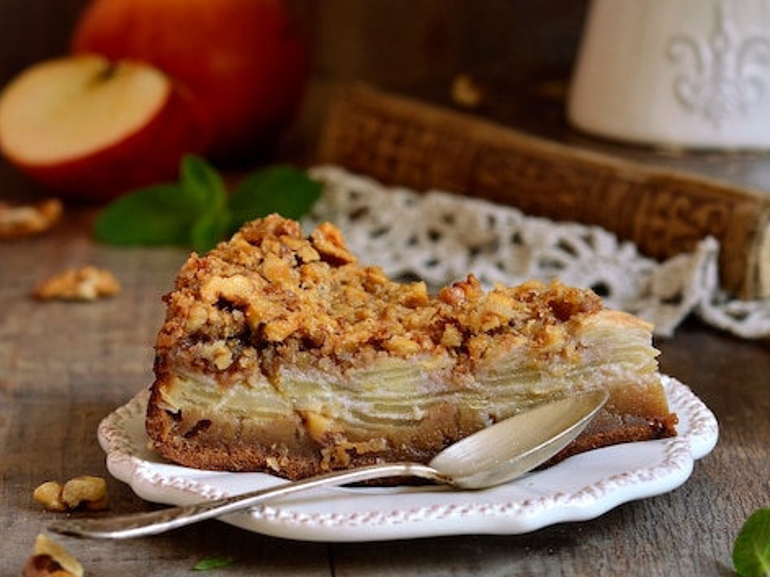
camera depth of the white plate at x=427, y=504	54.1 cm
camera depth of the brown book at x=563, y=183	79.2 cm
camera depth of the metal spoon at x=445, y=466	55.7 cm
camera depth of the mint sprig at x=203, y=206	80.0 cm
camera depth of the white lace doily at x=532, y=254	76.1 cm
camera depth of the apple pie at x=376, y=358	56.7 cm
length (the white plate at x=427, y=504)	13.4 cm
